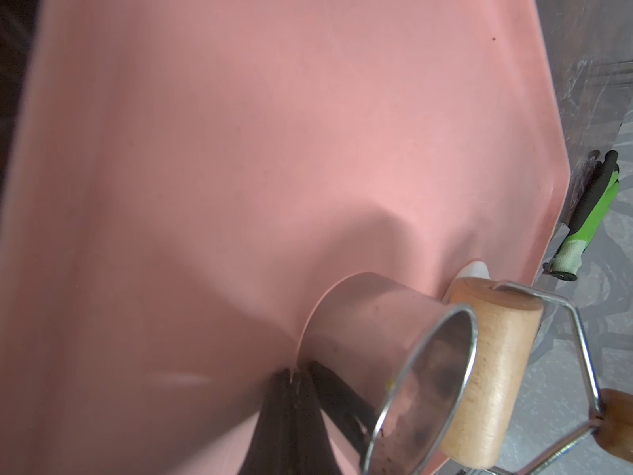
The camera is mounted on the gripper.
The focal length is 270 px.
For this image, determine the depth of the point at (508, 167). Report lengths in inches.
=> About 7.6 inches from the camera.
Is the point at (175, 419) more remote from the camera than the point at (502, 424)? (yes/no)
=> no
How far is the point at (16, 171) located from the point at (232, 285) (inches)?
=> Roughly 1.9 inches.
